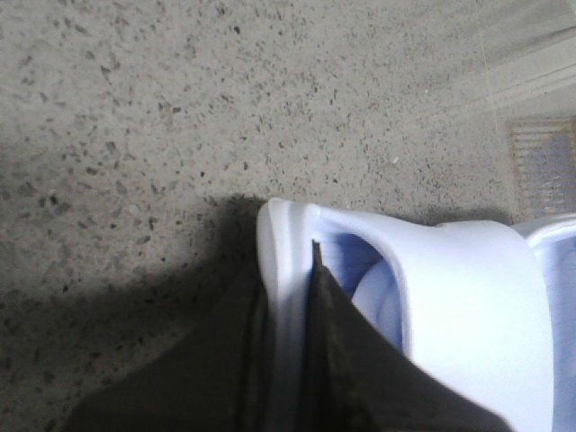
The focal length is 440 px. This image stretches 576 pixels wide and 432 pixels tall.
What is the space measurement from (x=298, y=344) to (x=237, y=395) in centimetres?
5.2

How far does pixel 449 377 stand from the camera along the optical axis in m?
0.15

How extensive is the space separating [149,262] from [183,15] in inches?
3.31

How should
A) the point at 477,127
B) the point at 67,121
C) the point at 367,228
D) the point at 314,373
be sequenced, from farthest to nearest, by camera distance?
the point at 477,127 → the point at 367,228 → the point at 67,121 → the point at 314,373

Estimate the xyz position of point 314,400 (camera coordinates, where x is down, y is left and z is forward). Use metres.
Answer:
(0.040, -0.005, 0.088)

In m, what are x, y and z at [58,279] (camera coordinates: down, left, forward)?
(0.020, 0.055, 0.106)

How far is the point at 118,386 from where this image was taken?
61mm

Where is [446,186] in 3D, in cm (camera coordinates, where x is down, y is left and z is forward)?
(-0.5, -9.5, 26.5)

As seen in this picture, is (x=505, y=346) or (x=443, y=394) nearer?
(x=443, y=394)

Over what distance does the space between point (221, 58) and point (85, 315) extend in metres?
0.10

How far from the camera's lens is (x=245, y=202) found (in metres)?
0.15

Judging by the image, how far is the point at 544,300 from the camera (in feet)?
0.60

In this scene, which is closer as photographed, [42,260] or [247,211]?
[42,260]

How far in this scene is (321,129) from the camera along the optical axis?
0.19m

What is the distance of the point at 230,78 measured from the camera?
16.0 centimetres

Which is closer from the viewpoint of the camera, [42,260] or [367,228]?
[42,260]

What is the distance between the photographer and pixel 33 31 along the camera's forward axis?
114mm

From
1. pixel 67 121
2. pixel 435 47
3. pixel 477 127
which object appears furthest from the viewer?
pixel 477 127

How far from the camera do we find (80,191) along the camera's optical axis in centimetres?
11.4

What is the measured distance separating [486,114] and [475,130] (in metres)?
0.03

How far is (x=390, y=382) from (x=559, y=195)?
44.9 cm

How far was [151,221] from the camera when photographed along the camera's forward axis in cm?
12.6

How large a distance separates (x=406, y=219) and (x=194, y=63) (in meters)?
0.13
